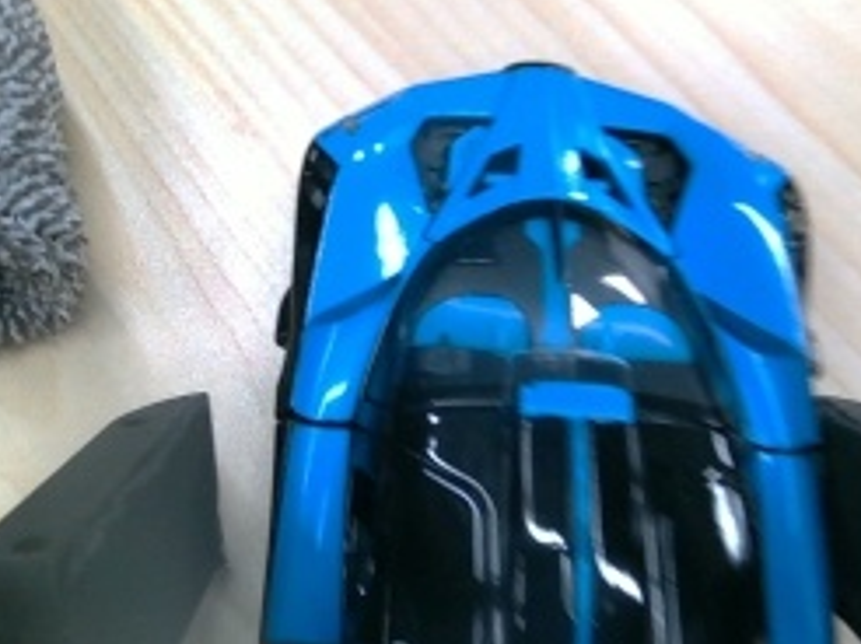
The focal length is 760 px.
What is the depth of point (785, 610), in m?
0.071
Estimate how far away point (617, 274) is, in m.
0.079
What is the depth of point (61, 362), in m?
0.114
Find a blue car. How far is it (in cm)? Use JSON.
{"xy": [547, 628], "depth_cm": 6.9}
